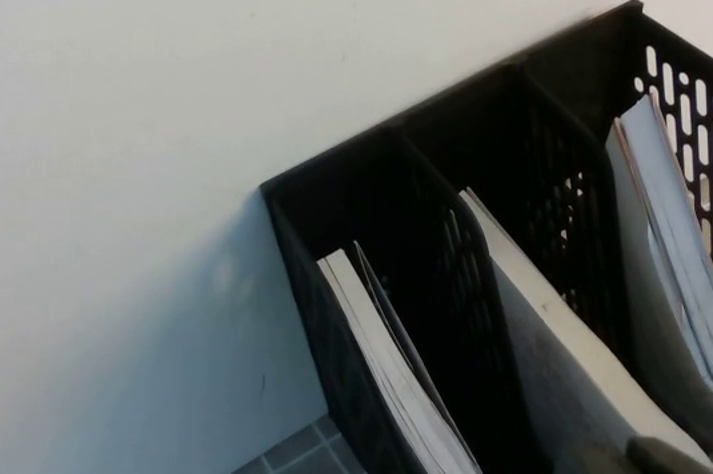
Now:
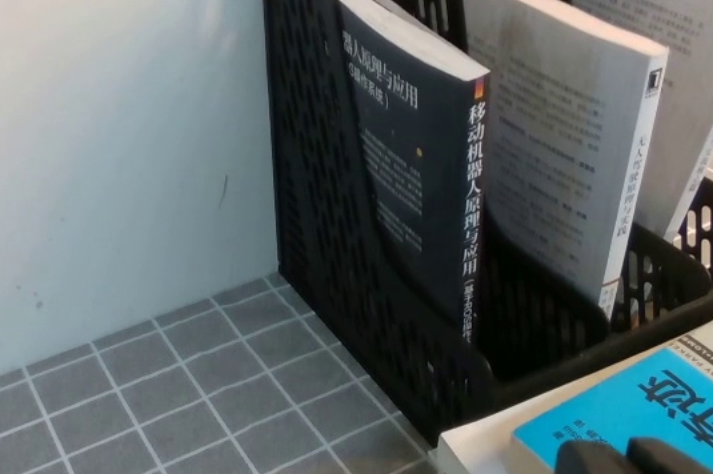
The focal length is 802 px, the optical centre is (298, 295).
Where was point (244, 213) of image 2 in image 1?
[287, 403]
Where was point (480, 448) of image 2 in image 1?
out of view
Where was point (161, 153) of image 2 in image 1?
[197, 395]
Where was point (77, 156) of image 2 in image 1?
[115, 427]
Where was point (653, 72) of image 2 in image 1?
out of view
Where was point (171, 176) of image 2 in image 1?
[209, 405]
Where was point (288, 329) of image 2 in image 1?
out of view
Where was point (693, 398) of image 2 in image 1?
out of view
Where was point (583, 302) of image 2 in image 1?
out of view
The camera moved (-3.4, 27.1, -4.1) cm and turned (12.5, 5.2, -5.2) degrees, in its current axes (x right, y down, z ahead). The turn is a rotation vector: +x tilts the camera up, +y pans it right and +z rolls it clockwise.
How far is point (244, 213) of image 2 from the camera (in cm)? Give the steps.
In image 1: (287, 403)
Lens distortion: small
With the camera's turn undone = (287, 403) rotated by (-12.5, -5.2, 5.2) degrees = (192, 586)
Parallax in y = 586 - 213 = 373 px
Pixels from centre = 586 - 295 = 291 px
Depth = (focal length × move down - pixels from centre × move ahead) / parallax = (802 × 27.1 - 291 × (-4.1)) / 373 = (21734.2 - (-1193.1)) / 373 = 22927.3 / 373 = 61.5 cm
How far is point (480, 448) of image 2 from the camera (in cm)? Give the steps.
In image 1: out of view, so can't triangulate
Depth by eye ≈ 41.3 cm
